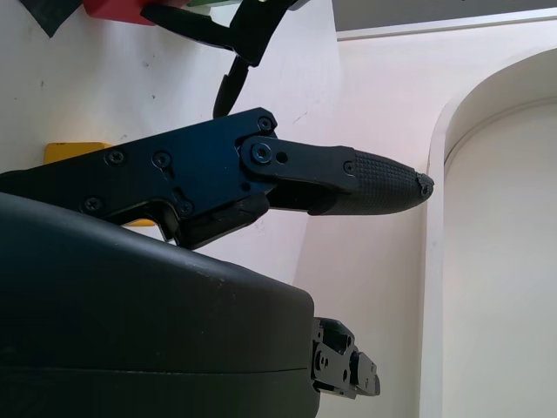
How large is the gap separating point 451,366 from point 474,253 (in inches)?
8.16

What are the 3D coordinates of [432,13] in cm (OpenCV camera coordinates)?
(39.9, -53.2, 91.7)

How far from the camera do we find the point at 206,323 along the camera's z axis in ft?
0.214

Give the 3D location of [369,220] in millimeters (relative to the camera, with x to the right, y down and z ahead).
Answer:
(159, 20, 649)

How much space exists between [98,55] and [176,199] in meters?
0.192

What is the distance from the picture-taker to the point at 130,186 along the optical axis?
0.078 m

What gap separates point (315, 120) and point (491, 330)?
0.459 metres

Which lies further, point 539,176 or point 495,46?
point 495,46

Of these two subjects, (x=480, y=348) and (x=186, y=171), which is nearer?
(x=186, y=171)

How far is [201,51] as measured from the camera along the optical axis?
1.028 ft

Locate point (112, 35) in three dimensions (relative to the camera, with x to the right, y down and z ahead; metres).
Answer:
(-0.116, -0.117, 0.227)

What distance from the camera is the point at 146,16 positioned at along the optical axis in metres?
0.192

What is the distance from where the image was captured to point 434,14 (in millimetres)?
916

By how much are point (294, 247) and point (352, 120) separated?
14.86 inches

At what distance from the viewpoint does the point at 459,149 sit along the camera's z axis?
2.493 feet

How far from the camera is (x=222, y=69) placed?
1.136 ft

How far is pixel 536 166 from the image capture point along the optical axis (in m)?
0.697

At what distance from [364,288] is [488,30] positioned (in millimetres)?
726

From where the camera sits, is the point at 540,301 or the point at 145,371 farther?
the point at 540,301

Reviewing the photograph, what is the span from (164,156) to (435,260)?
0.508 meters

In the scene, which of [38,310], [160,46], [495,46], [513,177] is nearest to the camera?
[38,310]

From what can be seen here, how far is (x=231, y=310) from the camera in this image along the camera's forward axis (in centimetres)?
7.0

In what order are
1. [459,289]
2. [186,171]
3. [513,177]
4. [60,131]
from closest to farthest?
[186,171] → [60,131] → [459,289] → [513,177]
